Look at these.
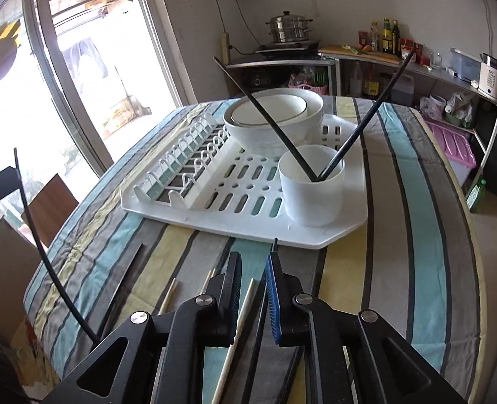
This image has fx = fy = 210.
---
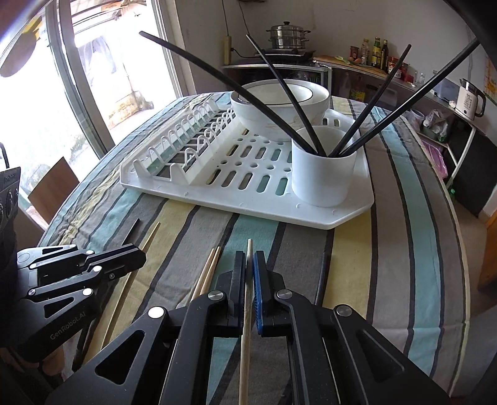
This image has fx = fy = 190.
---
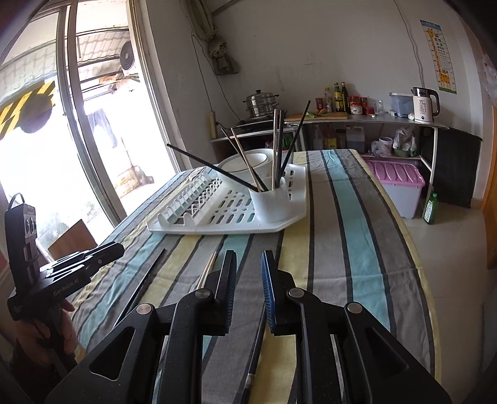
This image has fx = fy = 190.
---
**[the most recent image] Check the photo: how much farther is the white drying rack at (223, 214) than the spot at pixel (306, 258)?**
14.8 centimetres.

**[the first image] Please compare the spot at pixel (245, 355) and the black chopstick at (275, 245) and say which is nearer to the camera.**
The spot at pixel (245, 355).

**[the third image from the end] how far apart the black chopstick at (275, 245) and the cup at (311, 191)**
6.7 centimetres.

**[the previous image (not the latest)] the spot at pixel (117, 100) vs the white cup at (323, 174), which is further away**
The spot at pixel (117, 100).

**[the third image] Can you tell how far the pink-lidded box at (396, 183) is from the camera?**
97.7 centimetres.

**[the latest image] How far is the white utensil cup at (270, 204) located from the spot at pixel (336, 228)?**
11.9 centimetres.

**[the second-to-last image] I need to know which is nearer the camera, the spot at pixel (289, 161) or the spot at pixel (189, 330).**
The spot at pixel (189, 330).

